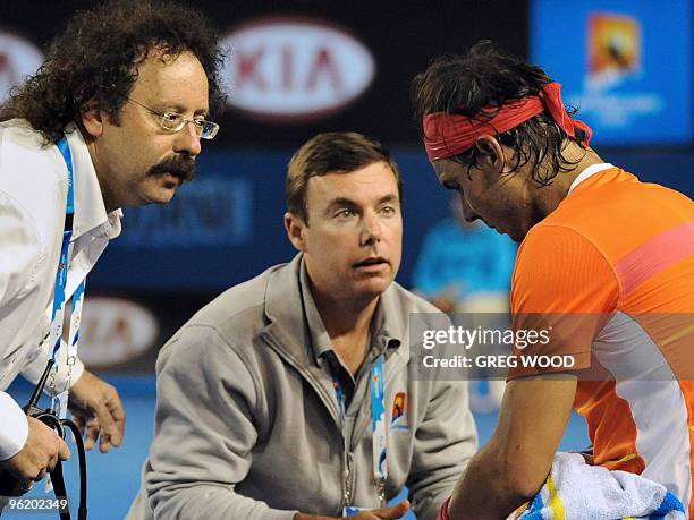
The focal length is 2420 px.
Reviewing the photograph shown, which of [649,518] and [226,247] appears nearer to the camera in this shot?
[649,518]

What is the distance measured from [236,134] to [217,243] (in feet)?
2.33

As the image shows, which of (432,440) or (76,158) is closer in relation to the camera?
(76,158)

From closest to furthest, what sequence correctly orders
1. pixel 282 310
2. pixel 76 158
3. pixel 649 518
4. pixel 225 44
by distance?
pixel 649 518
pixel 76 158
pixel 282 310
pixel 225 44

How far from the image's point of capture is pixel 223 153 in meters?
15.5

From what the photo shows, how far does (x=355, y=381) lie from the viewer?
6656 millimetres

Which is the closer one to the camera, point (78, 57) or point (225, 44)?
point (78, 57)

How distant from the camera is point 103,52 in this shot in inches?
234

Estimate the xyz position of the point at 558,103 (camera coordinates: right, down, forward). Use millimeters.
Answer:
(461, -341, 5273)

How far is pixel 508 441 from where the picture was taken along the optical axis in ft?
15.4

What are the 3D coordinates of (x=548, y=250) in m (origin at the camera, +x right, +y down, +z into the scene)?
(0.39, -0.02, 4.66)

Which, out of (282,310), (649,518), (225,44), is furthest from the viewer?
(225,44)

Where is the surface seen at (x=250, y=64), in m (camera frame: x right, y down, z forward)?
(-0.63, -1.27, 15.62)

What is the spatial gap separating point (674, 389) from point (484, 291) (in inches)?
389

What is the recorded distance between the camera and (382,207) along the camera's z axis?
22.9 ft

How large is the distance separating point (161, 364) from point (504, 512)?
199 centimetres

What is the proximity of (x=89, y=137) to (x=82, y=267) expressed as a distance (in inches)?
14.3

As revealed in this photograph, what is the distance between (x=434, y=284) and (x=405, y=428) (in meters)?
8.14

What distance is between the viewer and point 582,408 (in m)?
5.06

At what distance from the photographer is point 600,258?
466 centimetres

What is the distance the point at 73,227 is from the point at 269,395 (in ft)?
3.85

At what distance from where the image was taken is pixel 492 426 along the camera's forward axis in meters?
13.9

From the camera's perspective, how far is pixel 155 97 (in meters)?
5.84
